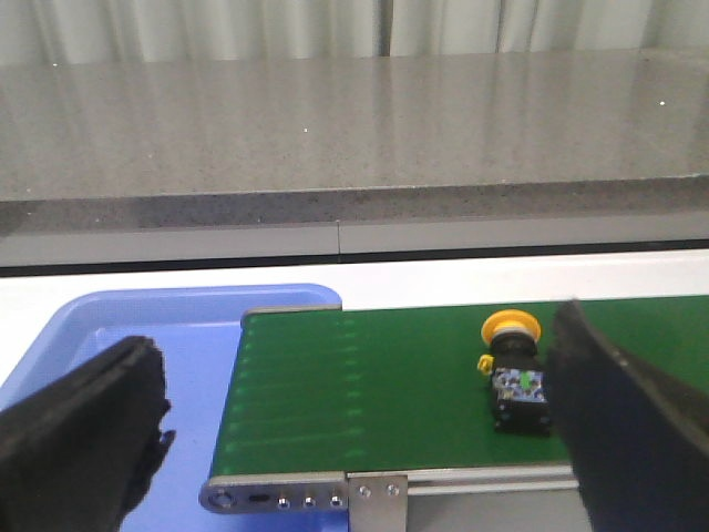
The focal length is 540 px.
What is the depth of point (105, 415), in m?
0.081
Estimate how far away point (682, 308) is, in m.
0.419
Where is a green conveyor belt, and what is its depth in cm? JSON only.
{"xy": [368, 390], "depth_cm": 35.7}
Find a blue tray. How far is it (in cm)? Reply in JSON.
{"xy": [193, 324], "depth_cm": 52.3}
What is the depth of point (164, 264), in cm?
61.3
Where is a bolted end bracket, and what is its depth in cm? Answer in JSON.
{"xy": [378, 498], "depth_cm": 30.8}
